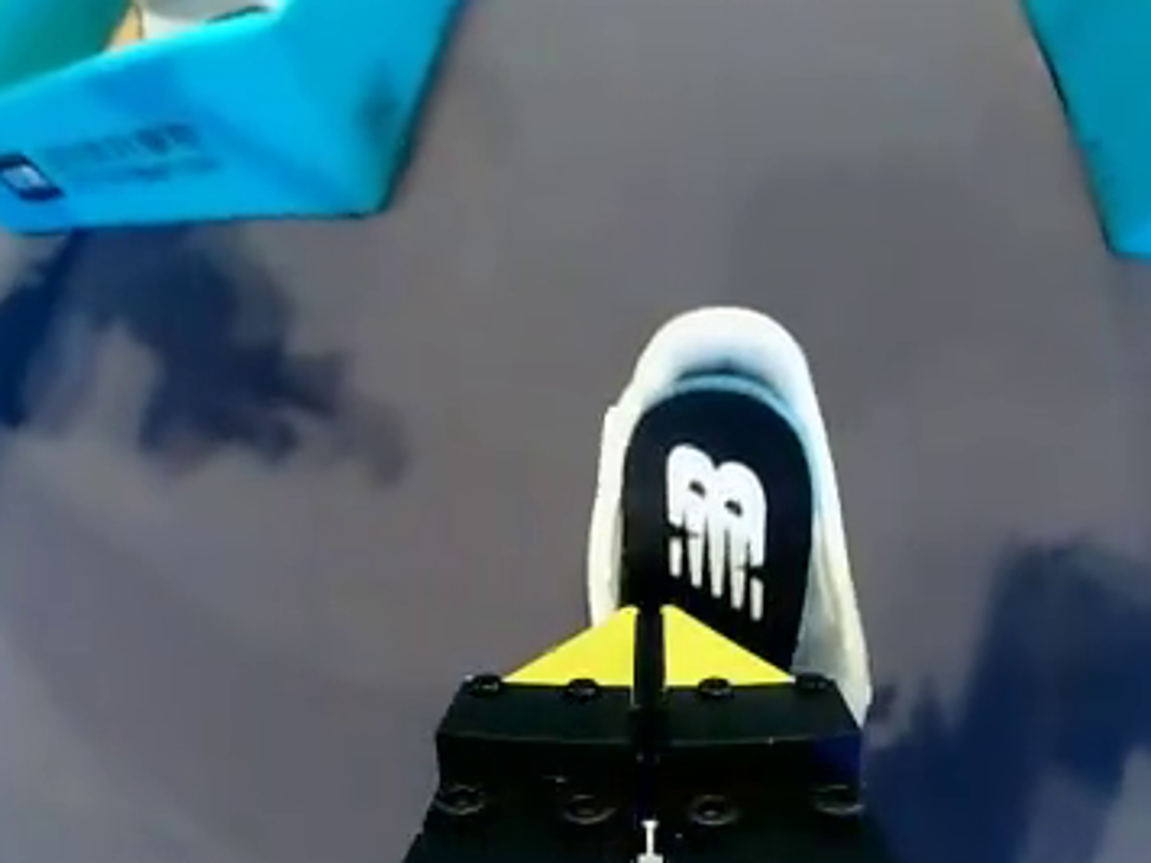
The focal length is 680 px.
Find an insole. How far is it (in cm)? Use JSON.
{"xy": [719, 502], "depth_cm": 19.4}
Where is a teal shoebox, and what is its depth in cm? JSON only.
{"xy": [273, 114], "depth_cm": 25.8}
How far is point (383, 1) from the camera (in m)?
0.295
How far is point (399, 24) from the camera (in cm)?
31.9
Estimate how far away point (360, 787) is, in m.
0.240
